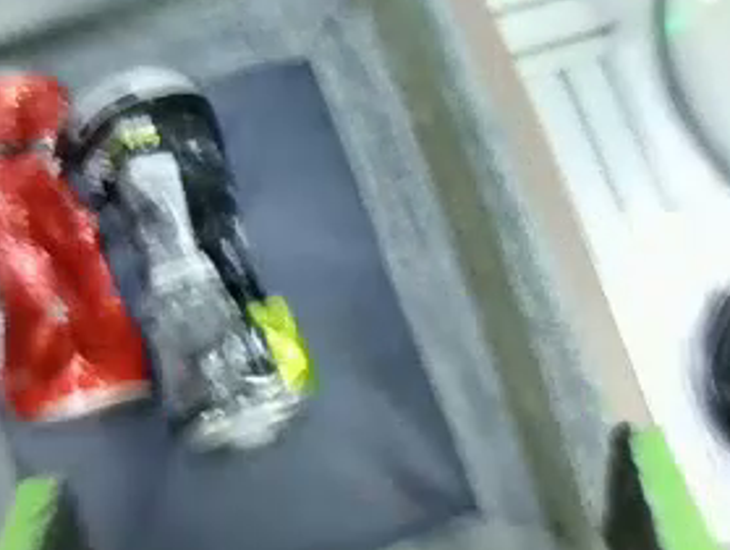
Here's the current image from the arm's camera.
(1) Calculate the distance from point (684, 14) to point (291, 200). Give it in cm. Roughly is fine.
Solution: 33
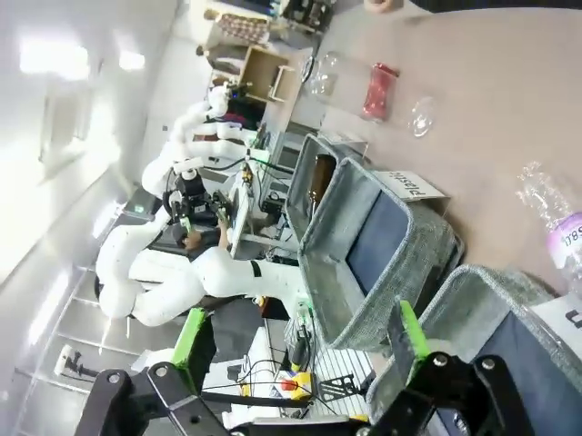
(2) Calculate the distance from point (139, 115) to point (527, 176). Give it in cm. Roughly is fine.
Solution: 513
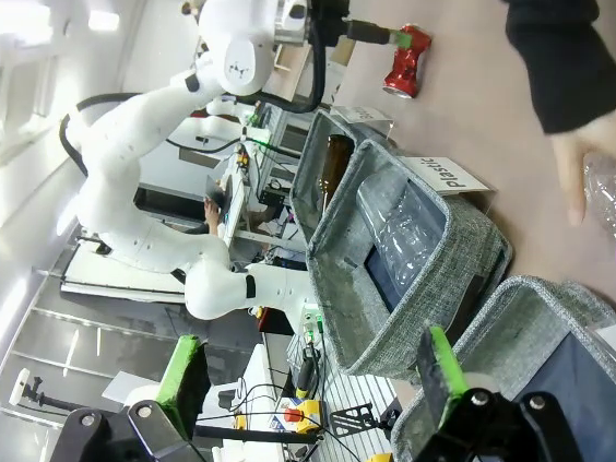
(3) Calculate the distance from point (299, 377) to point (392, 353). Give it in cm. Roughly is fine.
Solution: 72
